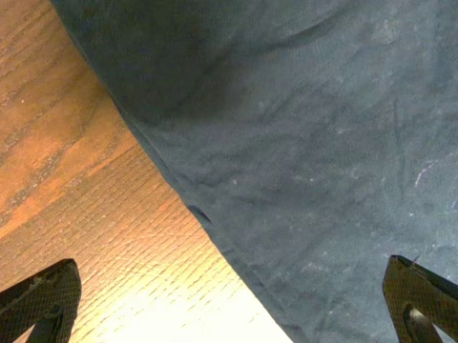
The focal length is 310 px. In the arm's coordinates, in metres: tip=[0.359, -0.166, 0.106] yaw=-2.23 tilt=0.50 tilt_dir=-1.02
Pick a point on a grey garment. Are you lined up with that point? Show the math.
Grey garment: at (330, 117)
Where the gripper would land: (197, 229)
Gap right in the image ≈ 0.088 m
Gap up in the image ≈ 0.076 m
Image right, in the arm's axes = (cos(yaw), sin(yaw)) = (cos(-2.23), sin(-2.23)) = (-0.612, -0.790)
Image up, in the arm's axes = (-sin(yaw), cos(yaw)) = (0.790, -0.612)
Move = gap right · image right + gap up · image up = 0.088 · (-0.612, -0.790) + 0.076 · (0.790, -0.612) = (0.006, -0.116) m
Goal = tip + move = (0.359, -0.166) + (0.006, -0.116) = (0.365, -0.282) m
Distance to move = √(0.006² + (-0.116)²) = 0.116 m
Lined up (within 0.02 m)? 0.116 ≥ 0.02, so no
